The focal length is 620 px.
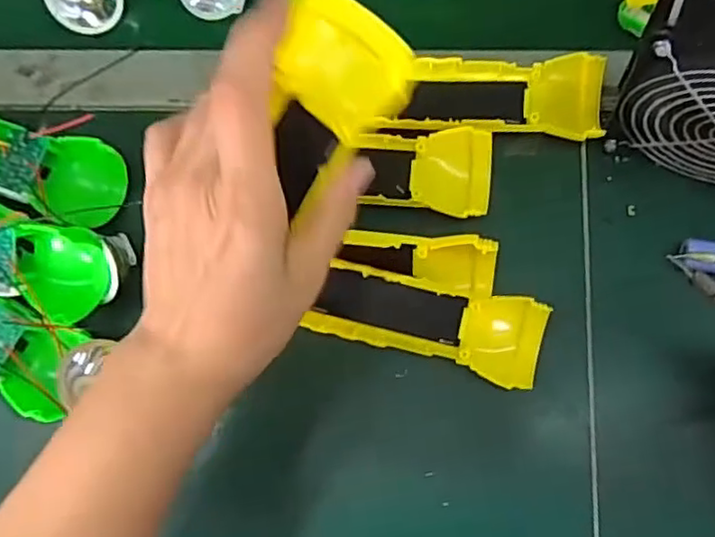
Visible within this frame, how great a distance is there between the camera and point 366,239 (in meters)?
0.34

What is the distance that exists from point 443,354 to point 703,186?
7.50 inches

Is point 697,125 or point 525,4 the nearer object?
point 697,125

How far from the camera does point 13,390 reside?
37.5 cm

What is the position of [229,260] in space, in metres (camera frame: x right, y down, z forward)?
(-0.046, -0.002, 0.257)

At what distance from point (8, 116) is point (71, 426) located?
0.788 ft

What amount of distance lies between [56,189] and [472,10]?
32.2 cm

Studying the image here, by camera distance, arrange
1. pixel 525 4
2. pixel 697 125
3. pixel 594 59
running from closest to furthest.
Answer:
pixel 697 125 → pixel 594 59 → pixel 525 4

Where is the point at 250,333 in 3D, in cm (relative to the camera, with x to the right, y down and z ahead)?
(-4.1, 2.8, 27.0)

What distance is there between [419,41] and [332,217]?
281mm

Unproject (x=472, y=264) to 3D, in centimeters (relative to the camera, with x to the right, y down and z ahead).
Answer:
(7.1, -0.2, 36.2)

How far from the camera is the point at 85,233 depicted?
1.221ft

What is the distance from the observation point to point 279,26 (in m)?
0.25

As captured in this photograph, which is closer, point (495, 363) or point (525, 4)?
point (495, 363)

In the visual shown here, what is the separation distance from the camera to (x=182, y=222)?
10.59 inches

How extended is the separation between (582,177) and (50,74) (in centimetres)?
34.4

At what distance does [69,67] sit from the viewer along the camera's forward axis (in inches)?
17.68

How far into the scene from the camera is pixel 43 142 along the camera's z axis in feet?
1.32

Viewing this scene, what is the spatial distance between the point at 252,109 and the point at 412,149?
5.84 inches

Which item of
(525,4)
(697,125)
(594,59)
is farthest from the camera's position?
(525,4)

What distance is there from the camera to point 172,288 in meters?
0.28

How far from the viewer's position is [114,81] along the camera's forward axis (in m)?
0.44
